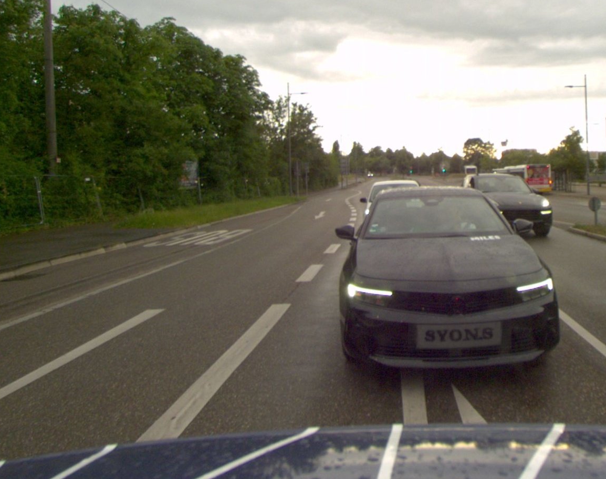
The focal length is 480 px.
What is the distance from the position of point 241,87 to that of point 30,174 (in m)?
21.9

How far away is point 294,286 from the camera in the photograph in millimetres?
8150

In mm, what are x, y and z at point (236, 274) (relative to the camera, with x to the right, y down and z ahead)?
(-1138, 621, 9801)

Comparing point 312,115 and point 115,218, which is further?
point 312,115

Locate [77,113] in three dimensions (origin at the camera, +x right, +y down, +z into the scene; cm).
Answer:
(-1113, -665, 2684)

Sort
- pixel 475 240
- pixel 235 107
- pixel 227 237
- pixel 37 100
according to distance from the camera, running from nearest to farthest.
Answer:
pixel 475 240, pixel 227 237, pixel 37 100, pixel 235 107

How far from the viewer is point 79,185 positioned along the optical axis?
22.0 metres

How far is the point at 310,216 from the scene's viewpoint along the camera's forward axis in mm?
23815

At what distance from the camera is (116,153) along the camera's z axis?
89.0 feet

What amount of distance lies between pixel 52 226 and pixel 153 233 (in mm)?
4729

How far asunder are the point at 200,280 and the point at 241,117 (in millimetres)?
33057

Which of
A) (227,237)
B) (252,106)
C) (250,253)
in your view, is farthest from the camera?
(252,106)

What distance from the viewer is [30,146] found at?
2227 cm

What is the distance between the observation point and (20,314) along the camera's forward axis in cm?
808

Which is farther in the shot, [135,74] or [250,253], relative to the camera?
[135,74]

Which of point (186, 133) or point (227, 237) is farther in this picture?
point (186, 133)

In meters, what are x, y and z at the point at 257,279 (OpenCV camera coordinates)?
(-0.69, 0.67, 9.04)

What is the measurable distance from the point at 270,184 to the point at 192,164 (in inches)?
818

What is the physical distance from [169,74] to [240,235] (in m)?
20.5

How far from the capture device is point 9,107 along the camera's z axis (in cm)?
1870

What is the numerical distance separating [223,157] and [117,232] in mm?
17533

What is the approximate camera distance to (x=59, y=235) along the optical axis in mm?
18389

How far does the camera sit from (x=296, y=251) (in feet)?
40.4
